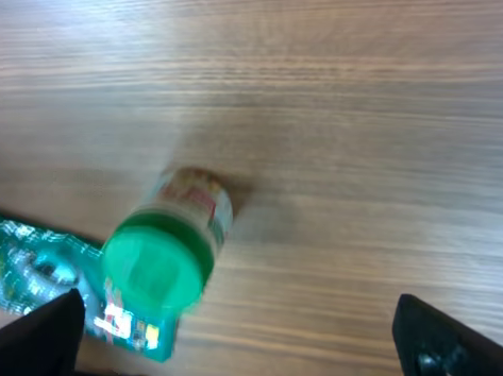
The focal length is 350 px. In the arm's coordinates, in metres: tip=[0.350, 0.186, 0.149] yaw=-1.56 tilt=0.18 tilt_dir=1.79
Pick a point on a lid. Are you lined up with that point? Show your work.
Lid: pixel (152, 269)
Where the gripper would land: (280, 132)
Offset right in the image ≈ -0.064 m
Offset up in the image ≈ -0.060 m
Image right, in the arm's axes = (cos(yaw), sin(yaw)) = (cos(-1.56), sin(-1.56)) = (0.011, -1.000)
Image up, in the arm's axes = (-sin(yaw), cos(yaw)) = (1.000, 0.011)
Move = offset right · image right + offset up · image up = -0.064 · (0.011, -1.000) + (-0.060) · (1.000, 0.011) = (-0.061, 0.063) m
Target = tip + move = (0.350, 0.186) + (-0.061, 0.063) = (0.289, 0.249) m
Distance to move = √((-0.061)² + 0.063²) = 0.088 m
Lined up (within 0.02 m)? 0.088 ≥ 0.02, so no
